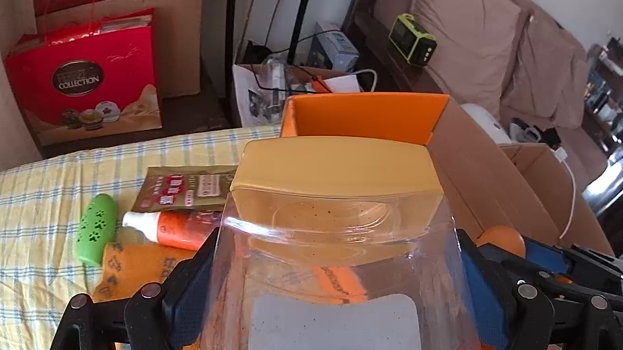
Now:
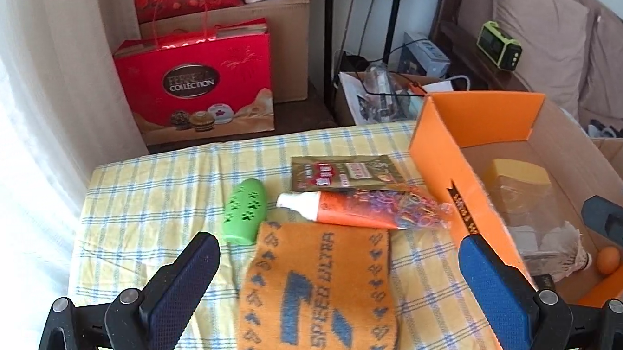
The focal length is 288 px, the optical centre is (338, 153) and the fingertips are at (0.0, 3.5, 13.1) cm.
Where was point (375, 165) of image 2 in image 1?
[229, 178]
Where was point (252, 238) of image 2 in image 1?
[98, 260]
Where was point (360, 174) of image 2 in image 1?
[208, 190]
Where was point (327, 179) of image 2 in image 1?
[172, 197]
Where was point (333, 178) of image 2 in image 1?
[179, 195]
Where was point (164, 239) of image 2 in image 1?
[33, 257]
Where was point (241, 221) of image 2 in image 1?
[88, 242]
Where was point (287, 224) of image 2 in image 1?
[131, 246]
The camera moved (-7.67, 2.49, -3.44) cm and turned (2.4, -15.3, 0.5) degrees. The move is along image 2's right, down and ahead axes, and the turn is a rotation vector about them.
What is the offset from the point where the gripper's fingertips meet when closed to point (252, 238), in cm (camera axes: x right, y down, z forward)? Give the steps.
Match in image 1: (98, 260)
Lens distortion: too large to triangulate
Depth by eye ≈ 25.5 cm
Right of the camera ≈ -8.1 cm
Down from the camera ≈ 8.0 cm
Offset = (right, down, depth) - fingertips = (-8.1, 8.0, 25.5) - (0.0, 3.5, 13.1) = (-8.1, 4.5, 12.4) cm
Between the fingers? no
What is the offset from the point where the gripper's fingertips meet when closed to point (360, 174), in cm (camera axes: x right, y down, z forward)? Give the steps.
Match in image 1: (208, 190)
Lens distortion: too large to triangulate
Depth by eye ≈ 31.6 cm
Right of the camera = (x - centre x) * depth / focal length = (360 - 338) * 31.6 / 288 = 2.4 cm
Down from the camera = (y - centre y) * depth / focal length = (174 - 153) * 31.6 / 288 = 2.3 cm
Offset = (right, down, depth) - fingertips = (2.4, 2.3, 31.6) - (0.0, 3.5, 13.1) = (2.4, -1.2, 18.5) cm
Between the fingers? no
